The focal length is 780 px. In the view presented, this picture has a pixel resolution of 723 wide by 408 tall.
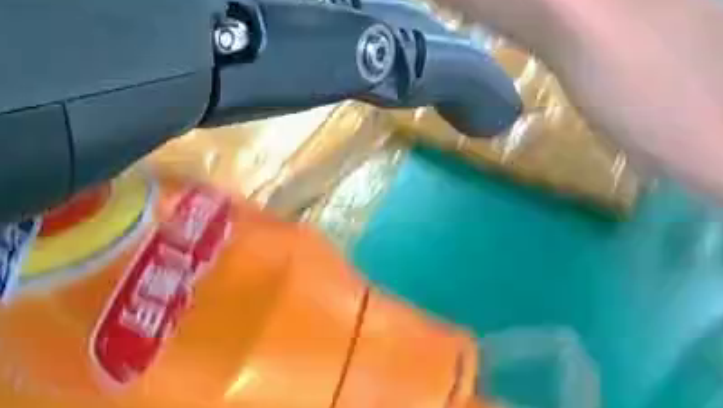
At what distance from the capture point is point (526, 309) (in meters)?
0.283

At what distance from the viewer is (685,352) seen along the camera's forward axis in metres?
0.285

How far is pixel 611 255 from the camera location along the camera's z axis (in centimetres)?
32.5

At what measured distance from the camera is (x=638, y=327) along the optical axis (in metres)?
0.291
